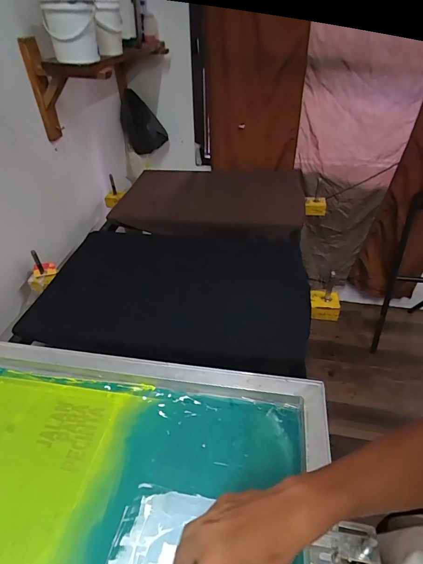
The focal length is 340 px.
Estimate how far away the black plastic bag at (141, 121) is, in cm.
142.7
